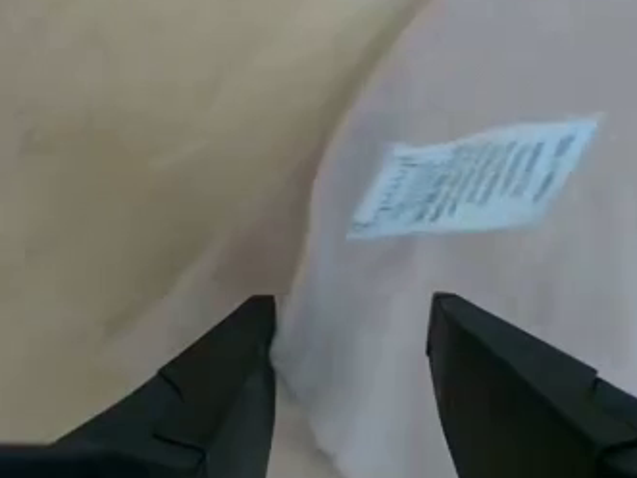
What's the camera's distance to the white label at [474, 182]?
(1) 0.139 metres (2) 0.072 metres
1
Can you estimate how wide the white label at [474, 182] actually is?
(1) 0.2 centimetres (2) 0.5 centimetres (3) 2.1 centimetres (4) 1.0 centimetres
3
